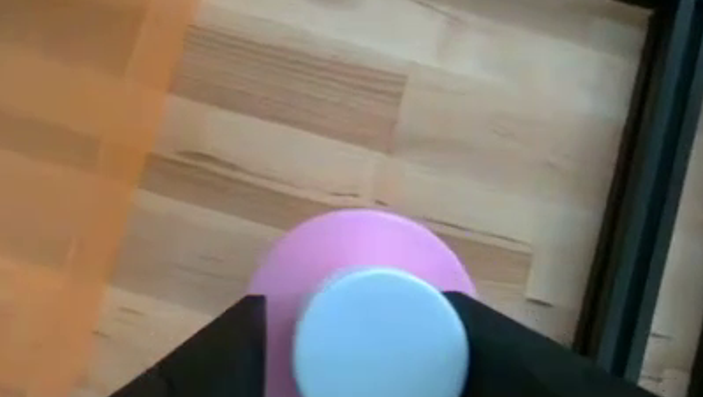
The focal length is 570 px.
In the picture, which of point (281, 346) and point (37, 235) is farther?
point (37, 235)

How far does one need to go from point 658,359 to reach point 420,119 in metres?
0.145

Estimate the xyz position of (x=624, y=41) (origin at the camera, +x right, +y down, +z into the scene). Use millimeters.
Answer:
(119, -69, 262)

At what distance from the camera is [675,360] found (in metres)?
0.255

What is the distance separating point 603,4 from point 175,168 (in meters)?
0.201

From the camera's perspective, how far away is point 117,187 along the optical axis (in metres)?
0.242

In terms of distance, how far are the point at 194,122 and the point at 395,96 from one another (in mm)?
88

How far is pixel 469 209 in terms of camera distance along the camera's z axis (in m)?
0.251

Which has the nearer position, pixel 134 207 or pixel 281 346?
pixel 281 346

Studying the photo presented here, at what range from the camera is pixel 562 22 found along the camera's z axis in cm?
26.2

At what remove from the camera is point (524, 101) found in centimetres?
25.7

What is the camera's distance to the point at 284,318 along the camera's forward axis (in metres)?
0.098

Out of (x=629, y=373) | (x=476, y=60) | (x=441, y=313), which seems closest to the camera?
(x=441, y=313)

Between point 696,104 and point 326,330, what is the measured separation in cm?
22.1

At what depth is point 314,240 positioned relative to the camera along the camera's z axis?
105 mm

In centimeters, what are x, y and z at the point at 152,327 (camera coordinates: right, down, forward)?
(-8.5, 5.5, 23.8)

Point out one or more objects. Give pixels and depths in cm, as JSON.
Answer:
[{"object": "tall pink bottle", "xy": [362, 322], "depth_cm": 8.5}]

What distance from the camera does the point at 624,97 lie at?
26.0 centimetres
